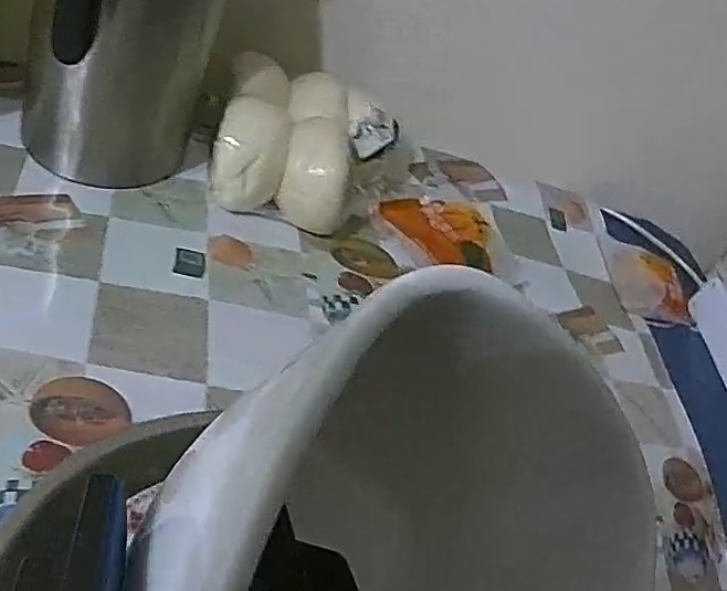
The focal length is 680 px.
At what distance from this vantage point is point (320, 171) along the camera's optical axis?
1.460 feet

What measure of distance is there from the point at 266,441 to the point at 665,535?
46.1 centimetres

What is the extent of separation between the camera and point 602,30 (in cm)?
58.2

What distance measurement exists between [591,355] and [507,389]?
42.8cm

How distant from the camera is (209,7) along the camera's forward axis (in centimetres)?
39.6

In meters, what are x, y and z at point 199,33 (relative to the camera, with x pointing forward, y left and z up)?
(0.405, 0.098, 0.169)

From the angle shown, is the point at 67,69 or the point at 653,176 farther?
the point at 653,176

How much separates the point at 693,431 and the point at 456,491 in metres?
0.468

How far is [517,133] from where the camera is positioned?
64.9cm

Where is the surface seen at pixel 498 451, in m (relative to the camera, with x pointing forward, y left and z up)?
(0.151, -0.032, -0.035)

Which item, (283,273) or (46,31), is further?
(283,273)

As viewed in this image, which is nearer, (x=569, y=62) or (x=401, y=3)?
(x=401, y=3)

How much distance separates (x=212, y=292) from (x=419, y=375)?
285 millimetres

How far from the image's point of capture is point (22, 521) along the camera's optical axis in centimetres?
21.3

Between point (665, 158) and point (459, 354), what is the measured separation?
0.671 metres

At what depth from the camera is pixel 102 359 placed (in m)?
0.341

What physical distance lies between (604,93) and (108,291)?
513 mm

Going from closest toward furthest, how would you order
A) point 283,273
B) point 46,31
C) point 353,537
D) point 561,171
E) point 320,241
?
1. point 353,537
2. point 46,31
3. point 283,273
4. point 320,241
5. point 561,171

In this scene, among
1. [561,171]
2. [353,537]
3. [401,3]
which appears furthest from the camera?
[561,171]

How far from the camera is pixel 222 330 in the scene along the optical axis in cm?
39.1

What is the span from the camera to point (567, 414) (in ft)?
0.473

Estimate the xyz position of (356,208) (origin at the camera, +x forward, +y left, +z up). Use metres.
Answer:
(0.486, 0.004, 0.062)

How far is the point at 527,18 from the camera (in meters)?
0.564
